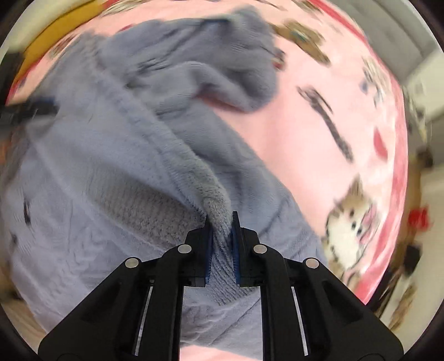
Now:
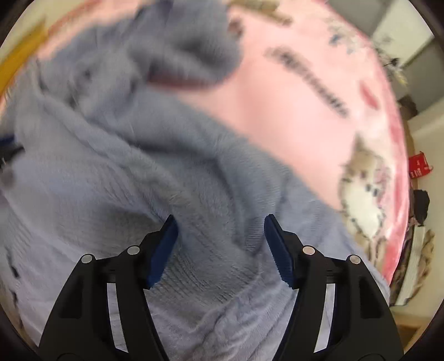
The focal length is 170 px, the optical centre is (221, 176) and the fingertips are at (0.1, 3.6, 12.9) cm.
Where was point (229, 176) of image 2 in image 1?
[244, 187]
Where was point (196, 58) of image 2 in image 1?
[240, 84]
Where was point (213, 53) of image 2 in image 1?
[254, 84]
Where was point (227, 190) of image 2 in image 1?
[240, 198]
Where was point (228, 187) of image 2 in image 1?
[241, 195]
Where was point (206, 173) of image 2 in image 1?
[227, 181]
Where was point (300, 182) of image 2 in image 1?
[293, 204]
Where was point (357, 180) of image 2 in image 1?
[345, 216]
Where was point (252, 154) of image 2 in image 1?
[265, 176]
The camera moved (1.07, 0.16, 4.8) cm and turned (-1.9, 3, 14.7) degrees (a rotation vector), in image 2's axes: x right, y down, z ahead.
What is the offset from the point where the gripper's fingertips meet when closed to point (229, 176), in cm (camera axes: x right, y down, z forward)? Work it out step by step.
In image 1: (244, 187)
Lens distortion: small
Corrected for the turn = (244, 187) rotated by (1.9, -3, -14.7) degrees = (236, 176)
Shift in x = 236 - 229 = 7 px, too small to triangulate
Depth: about 13.5 cm
Right of the camera = (x - centre x) * depth / focal length = (229 - 221) * 13.5 / 170 = 0.6 cm
Down from the camera = (y - centre y) * depth / focal length = (176 - 176) * 13.5 / 170 = 0.0 cm
Offset = (right, down, depth) - fingertips = (0.6, 0.0, 13.5) - (0.1, 3.6, 12.9) = (0.5, -3.6, 0.6) cm
Is that point where the fingertips would close? no
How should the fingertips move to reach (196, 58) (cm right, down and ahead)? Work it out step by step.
In image 1: (240, 84)
Lens distortion: too large to triangulate
Depth: about 15.7 cm
Right of the camera: about -2.8 cm
Down from the camera: about -13.3 cm
Offset = (right, down, depth) - fingertips = (-2.8, -13.3, 15.7) - (0.1, 3.6, 12.9) = (-2.9, -16.9, 2.8) cm
Is that point where the fingertips would close? no
